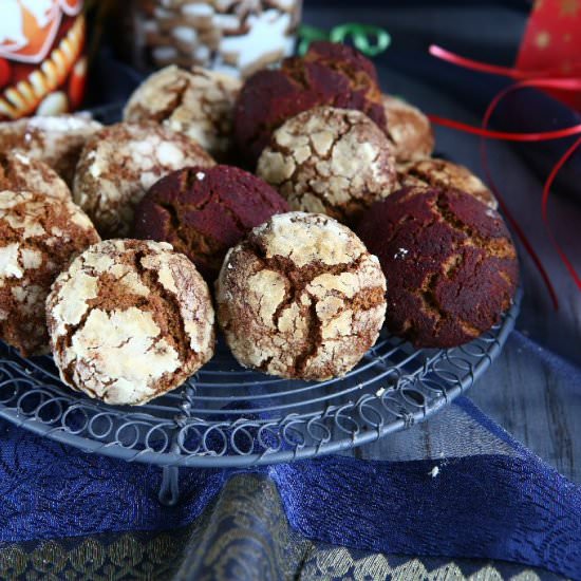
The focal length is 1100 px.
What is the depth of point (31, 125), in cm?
39.6
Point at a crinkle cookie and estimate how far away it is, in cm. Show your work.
Location: (301, 297)
Edges: (217, 291), (383, 305)
Size in the image = √((383 - 217)² + (305 - 291)²) = 167 px
Actual size ≈ 5.1 cm
Depth = focal length · actual size / size in the image = 1100 · 5.1 / 167 = 33.6 cm
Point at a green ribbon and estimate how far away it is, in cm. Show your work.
Location: (344, 32)
Edges: (299, 35), (390, 39)
Size in the image = √((390 - 299)² + (39 - 35)²) = 91 px
Actual size ≈ 4.3 cm
Depth = focal length · actual size / size in the image = 1100 · 4.3 / 91 = 52.0 cm
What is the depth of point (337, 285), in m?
0.332
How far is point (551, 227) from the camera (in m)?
0.444
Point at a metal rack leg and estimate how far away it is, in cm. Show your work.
Location: (170, 486)
Edges: (168, 505), (171, 466)
Size in the image = √((171 - 168)² + (505 - 466)²) = 39 px
Actual size ≈ 1.2 cm
Depth = focal length · actual size / size in the image = 1100 · 1.2 / 39 = 33.8 cm
